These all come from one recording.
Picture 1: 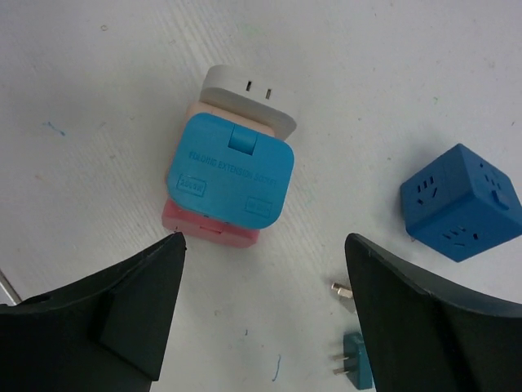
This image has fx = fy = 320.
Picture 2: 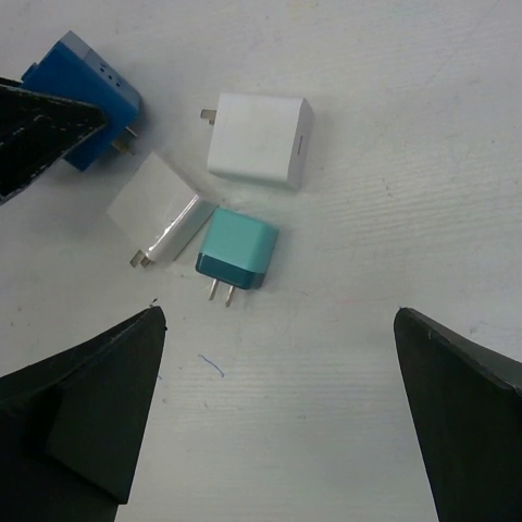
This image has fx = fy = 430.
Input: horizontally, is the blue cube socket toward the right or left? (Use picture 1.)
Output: right
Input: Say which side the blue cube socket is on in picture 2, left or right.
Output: left
